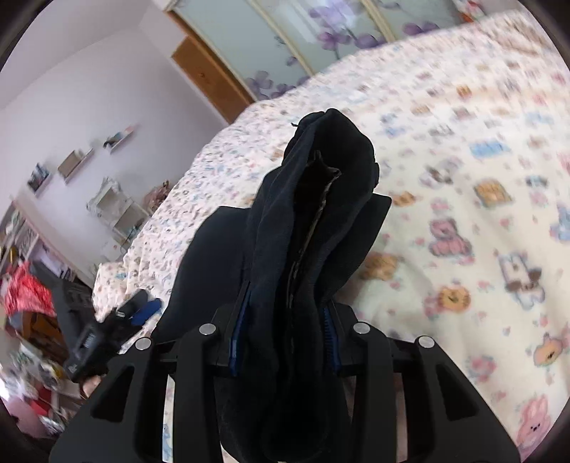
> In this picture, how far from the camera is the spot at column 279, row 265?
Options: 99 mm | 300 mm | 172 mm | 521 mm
99 mm
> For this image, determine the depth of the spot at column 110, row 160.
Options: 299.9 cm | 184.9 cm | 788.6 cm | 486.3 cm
184.9 cm
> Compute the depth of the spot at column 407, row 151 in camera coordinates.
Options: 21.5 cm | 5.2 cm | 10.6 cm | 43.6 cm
21.5 cm
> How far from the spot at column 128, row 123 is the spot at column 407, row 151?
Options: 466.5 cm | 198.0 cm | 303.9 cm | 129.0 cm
303.9 cm
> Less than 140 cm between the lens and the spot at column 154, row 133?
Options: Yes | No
No
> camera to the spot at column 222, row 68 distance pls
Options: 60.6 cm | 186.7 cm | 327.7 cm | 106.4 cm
186.7 cm
